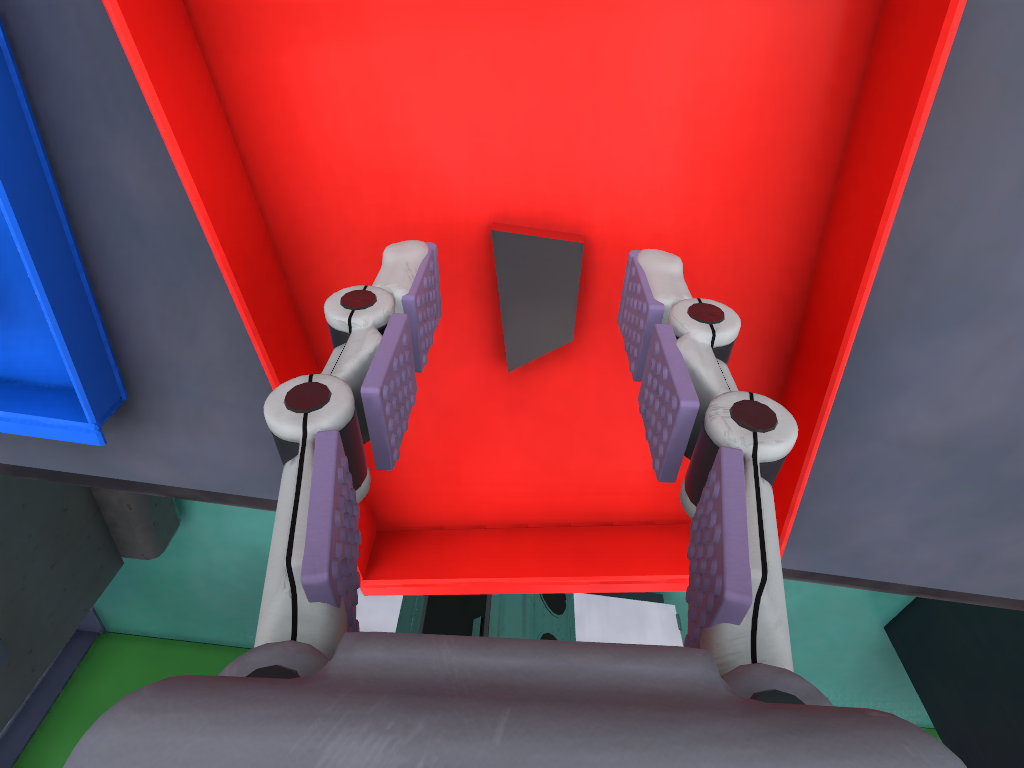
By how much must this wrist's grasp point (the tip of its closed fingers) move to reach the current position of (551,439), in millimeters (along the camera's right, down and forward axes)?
(11, 38, 78)

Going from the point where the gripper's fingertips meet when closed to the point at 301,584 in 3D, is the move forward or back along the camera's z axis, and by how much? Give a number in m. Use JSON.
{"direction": "back", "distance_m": 0.067}

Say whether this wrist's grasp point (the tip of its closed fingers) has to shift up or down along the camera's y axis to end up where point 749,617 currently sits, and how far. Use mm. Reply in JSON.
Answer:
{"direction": "down", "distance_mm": 47}

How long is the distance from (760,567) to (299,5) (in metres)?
0.155

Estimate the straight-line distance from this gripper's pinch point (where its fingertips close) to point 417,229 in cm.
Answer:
5.2

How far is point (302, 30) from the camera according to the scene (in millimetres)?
137

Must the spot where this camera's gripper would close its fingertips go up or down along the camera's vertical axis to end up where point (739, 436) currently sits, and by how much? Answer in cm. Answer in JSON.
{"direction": "down", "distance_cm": 2.5}

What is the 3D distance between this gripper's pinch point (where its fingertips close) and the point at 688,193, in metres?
0.061

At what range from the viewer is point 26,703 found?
190.4 centimetres

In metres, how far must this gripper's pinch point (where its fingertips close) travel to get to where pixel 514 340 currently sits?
0.044

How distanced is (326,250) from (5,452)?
18.6 centimetres

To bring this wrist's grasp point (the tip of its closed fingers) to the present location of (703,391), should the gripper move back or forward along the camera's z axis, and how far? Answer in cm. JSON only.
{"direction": "back", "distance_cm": 3.3}

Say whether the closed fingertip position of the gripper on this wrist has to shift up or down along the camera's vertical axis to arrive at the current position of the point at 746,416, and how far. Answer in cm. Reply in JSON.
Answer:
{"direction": "down", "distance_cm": 2.2}

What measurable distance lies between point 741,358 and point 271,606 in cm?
16.4

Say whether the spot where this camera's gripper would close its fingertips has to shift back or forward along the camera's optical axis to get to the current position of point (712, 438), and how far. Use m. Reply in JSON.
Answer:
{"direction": "back", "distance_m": 0.044}

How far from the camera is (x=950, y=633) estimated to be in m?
1.654

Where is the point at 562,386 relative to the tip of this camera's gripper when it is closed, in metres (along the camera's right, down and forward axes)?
(0.014, 0.017, 0.062)

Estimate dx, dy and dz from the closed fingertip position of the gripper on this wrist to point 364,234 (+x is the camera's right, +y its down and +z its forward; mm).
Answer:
(-49, -29, 30)

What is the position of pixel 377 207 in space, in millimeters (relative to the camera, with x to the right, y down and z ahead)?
(-39, -52, 164)

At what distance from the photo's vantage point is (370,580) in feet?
0.768
